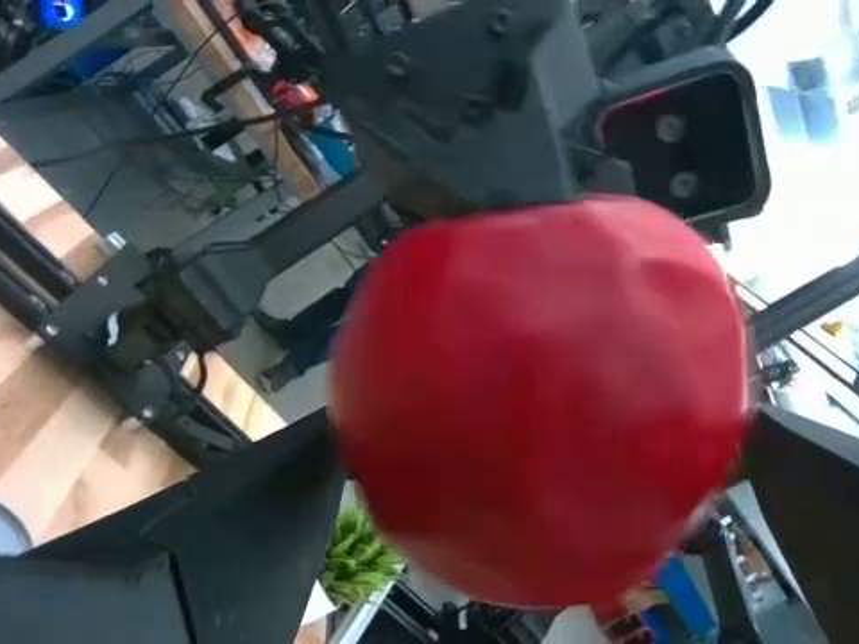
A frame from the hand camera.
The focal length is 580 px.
- the 3d offset from hand to the apple @ (541, 394) in hand frame
Answer in a sentence.
- To land the fingertips on the apple @ (541, 394), translate the gripper 5 millimetres to the left, 21 millimetres up and 27 millimetres back.
